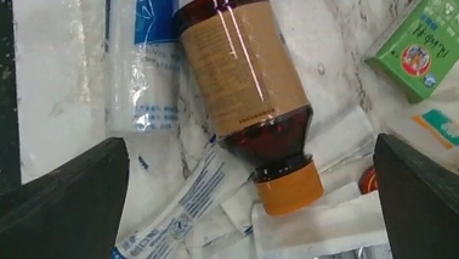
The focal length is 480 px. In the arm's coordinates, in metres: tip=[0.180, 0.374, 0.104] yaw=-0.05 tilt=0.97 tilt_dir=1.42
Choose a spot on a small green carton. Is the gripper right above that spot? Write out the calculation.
Small green carton: pixel (415, 56)
Going straight down, the gripper lands at: (238, 142)
Gap right in the picture ≈ 0.086 m
Gap up in the picture ≈ 0.039 m
Picture right, in the arm's axes = (cos(yaw), sin(yaw)) = (cos(-0.05), sin(-0.05)) = (0.999, -0.050)
Picture up, in the arm's axes = (-sin(yaw), cos(yaw)) = (0.050, 0.999)
Move = gap right × picture right + gap up × picture up = 0.086 × (0.999, -0.050) + 0.039 × (0.050, 0.999) = (0.088, 0.035) m
Target = tip + move = (0.180, 0.374) + (0.088, 0.035) = (0.268, 0.409) m
Length of the move = √(0.088² + 0.035²) = 0.095 m
Lined up (within 0.02 m)? 0.095 ≥ 0.02, so no
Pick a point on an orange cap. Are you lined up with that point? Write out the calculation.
Orange cap: pixel (283, 196)
Going straight down, the gripper lands at: (238, 142)
Gap right in the picture ≈ 0.019 m
Gap up in the picture ≈ -0.023 m
Picture right, in the arm's axes = (cos(yaw), sin(yaw)) = (cos(-0.05), sin(-0.05)) = (0.999, -0.050)
Picture up, in the arm's axes = (-sin(yaw), cos(yaw)) = (0.050, 0.999)
Move = gap right × picture right + gap up × picture up = 0.019 × (0.999, -0.050) + (-0.023) × (0.050, 0.999) = (0.018, -0.024) m
Target = tip + move = (0.180, 0.374) + (0.018, -0.024) = (0.198, 0.350) m
Length of the move = √(0.018² + (-0.024)²) = 0.030 m
Lined up (within 0.02 m)? 0.030 ≥ 0.02, so no
